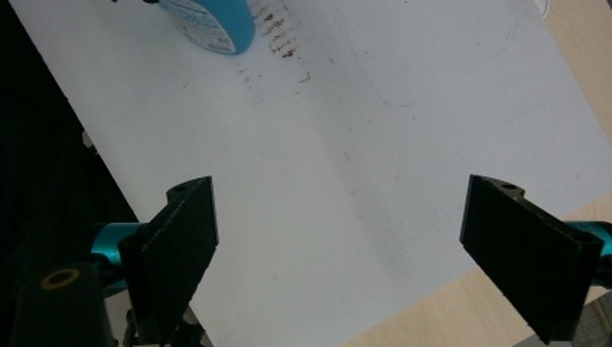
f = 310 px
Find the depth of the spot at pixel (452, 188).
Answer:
It's roughly 0.348 m from the lens.
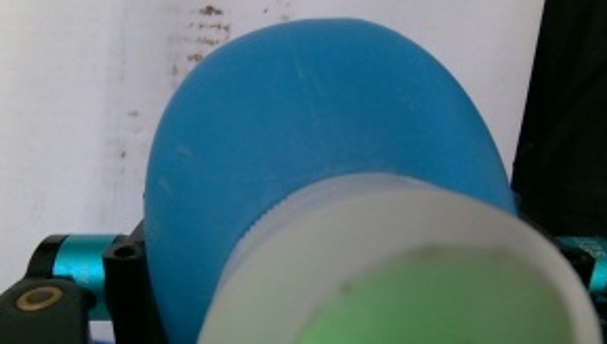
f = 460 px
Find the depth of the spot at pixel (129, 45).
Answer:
It's roughly 0.336 m from the lens.
